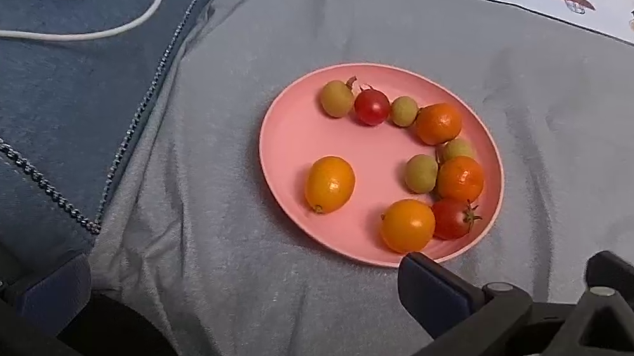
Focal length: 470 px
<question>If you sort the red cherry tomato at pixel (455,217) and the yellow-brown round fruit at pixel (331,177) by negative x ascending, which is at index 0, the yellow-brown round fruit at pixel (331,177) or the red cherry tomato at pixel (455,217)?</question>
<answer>the red cherry tomato</answer>
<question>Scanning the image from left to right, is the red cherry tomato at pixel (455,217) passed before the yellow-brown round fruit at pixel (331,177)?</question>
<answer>no</answer>
